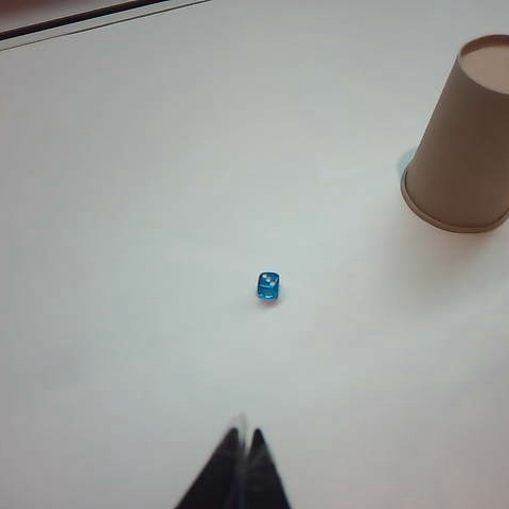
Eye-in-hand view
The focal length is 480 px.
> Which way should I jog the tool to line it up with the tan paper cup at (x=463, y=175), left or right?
right
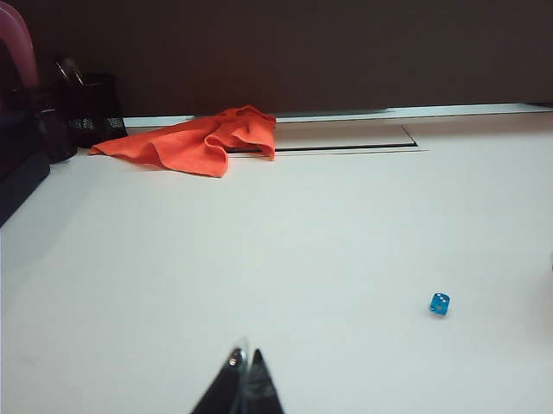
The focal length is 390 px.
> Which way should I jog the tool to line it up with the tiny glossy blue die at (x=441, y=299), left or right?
right
